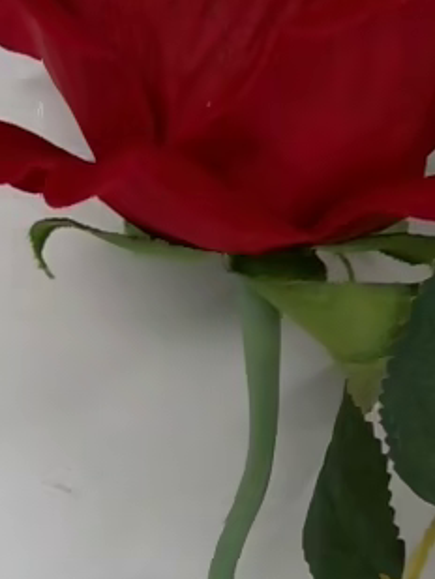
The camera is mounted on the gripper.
- the point at (59, 503) observed depth: 6.1 inches
- depth to the point at (62, 553): 6.1 inches
- measured distance the point at (216, 484) to the point at (289, 467): 0.6 inches
- depth to the point at (229, 340): 6.1 inches
